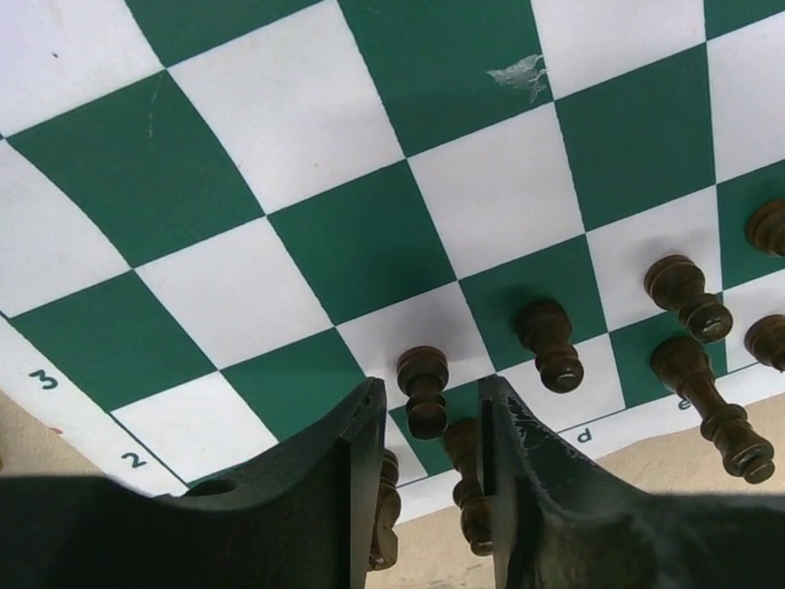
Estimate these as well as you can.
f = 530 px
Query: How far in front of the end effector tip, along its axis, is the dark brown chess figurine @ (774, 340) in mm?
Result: 20 mm
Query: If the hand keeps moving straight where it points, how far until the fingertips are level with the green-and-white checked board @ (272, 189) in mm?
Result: 22 mm
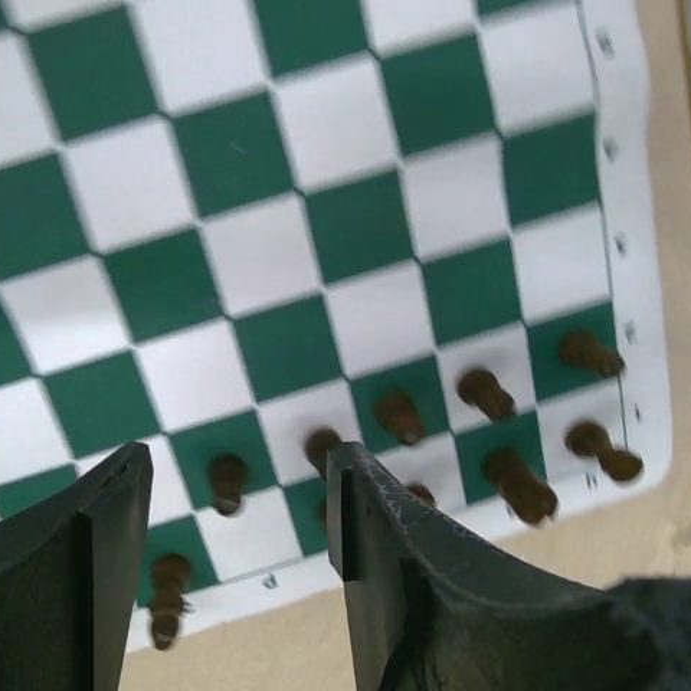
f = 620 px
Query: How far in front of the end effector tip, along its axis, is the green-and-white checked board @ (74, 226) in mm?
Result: 95 mm
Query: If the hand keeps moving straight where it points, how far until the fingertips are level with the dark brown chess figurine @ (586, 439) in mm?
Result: 62 mm
